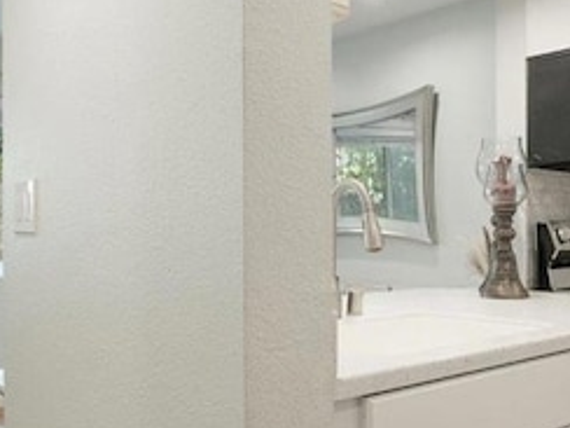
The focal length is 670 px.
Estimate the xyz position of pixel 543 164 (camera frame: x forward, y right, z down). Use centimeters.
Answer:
(265, 98, -18)

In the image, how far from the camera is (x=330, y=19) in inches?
40.6

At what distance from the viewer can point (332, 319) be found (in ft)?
3.40

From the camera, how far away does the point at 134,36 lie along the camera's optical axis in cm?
116

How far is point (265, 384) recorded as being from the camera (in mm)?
921

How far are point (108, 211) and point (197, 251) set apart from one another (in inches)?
12.1

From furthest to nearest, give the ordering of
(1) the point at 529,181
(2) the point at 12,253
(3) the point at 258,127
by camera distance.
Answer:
(1) the point at 529,181, (2) the point at 12,253, (3) the point at 258,127

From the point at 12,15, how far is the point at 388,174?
5.23ft

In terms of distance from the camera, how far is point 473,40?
2.99 m

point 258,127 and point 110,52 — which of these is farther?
point 110,52

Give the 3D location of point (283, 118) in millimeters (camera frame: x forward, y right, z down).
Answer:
(959, -5, -134)

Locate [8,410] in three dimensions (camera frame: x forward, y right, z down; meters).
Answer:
(1.60, -0.69, 0.49)

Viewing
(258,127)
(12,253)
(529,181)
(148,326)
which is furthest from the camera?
(529,181)

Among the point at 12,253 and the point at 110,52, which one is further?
the point at 12,253

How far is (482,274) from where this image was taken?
259cm

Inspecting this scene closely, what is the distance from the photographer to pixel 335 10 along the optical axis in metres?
1.28

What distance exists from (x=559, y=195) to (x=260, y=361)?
7.43 ft

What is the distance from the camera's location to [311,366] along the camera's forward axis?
98 centimetres

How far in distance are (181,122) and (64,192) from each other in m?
0.47

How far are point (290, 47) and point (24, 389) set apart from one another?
41.8 inches

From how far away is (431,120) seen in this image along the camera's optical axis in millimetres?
2893

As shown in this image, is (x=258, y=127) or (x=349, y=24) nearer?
(x=258, y=127)

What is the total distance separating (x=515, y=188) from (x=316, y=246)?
5.38 ft
